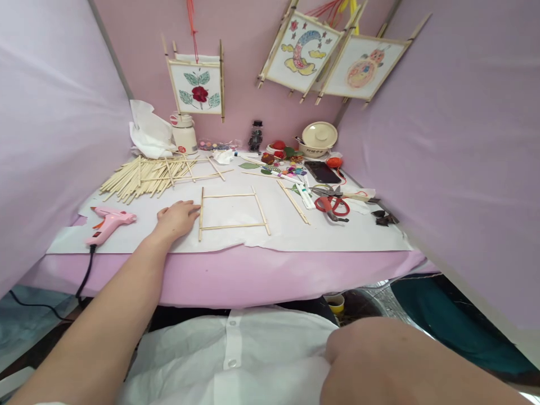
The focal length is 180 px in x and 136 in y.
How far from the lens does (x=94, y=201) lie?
400mm

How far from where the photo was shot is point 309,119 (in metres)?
0.759

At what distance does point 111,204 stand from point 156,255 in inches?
10.97

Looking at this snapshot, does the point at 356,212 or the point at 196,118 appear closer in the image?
the point at 356,212

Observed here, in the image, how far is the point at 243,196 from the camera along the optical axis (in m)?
0.510

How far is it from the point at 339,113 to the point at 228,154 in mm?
473

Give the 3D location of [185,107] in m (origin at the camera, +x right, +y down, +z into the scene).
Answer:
(-0.252, -0.372, 0.499)

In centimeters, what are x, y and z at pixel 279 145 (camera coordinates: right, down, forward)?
(3.3, -31.4, 76.2)

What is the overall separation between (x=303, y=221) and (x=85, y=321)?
0.437m

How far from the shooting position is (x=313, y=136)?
72.7 centimetres

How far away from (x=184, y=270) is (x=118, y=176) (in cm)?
43.8

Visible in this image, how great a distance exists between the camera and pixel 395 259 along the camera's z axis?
45.9cm

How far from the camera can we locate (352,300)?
0.871m

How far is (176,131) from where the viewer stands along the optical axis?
61.2cm

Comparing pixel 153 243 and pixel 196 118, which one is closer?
pixel 153 243

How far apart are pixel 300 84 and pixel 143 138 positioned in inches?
21.11

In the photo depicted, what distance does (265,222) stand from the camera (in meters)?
0.434

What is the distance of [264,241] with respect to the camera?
15.34 inches

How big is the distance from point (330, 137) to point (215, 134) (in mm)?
461

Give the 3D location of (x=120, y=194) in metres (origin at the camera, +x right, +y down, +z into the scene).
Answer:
(-0.415, -0.030, 0.437)

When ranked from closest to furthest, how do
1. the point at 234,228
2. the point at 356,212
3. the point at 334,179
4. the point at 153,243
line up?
the point at 153,243
the point at 234,228
the point at 356,212
the point at 334,179

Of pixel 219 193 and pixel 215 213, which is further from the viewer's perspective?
pixel 219 193

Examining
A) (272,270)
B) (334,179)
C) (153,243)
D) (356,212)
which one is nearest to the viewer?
(153,243)
